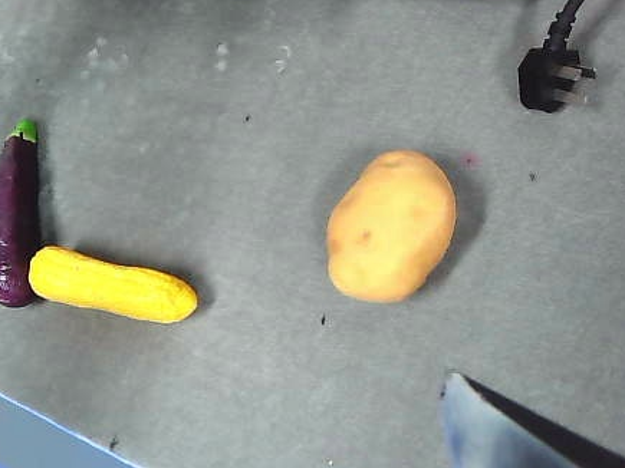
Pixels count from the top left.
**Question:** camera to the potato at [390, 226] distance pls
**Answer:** 352 mm.

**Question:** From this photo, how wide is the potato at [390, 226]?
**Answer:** 88 mm.

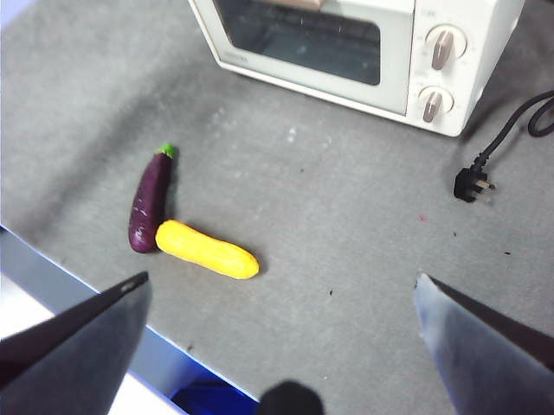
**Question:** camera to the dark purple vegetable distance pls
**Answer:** 483 mm.

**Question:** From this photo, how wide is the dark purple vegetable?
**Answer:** 35 mm.

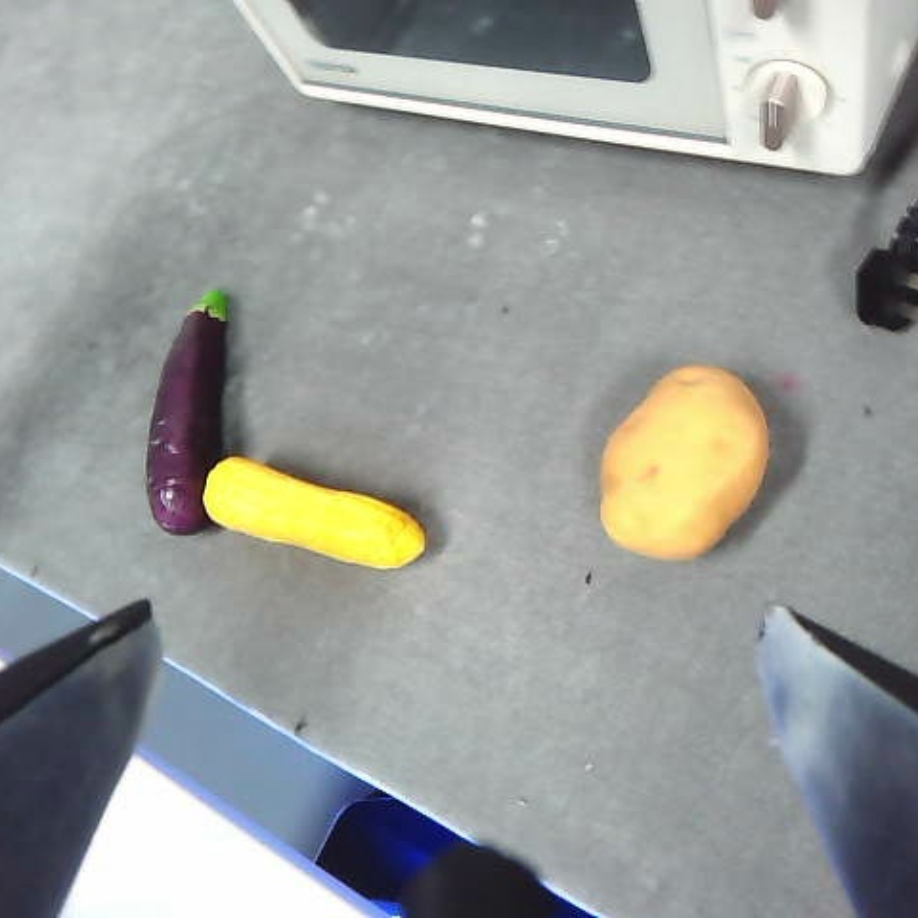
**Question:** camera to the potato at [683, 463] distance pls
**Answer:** 362 mm.

